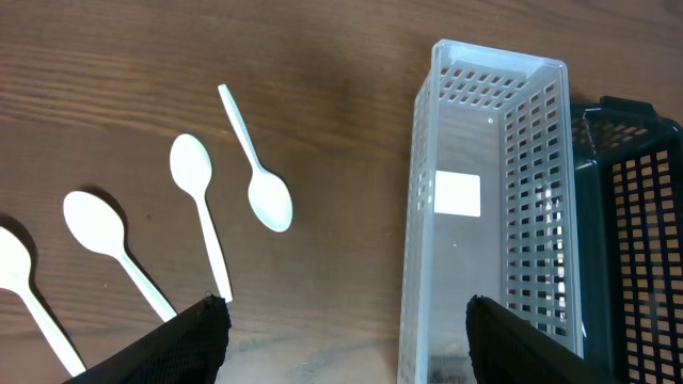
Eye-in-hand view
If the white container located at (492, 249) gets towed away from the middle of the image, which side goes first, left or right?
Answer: Right.
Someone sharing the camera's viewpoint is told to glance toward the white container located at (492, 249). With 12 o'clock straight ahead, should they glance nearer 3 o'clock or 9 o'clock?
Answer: 3 o'clock.
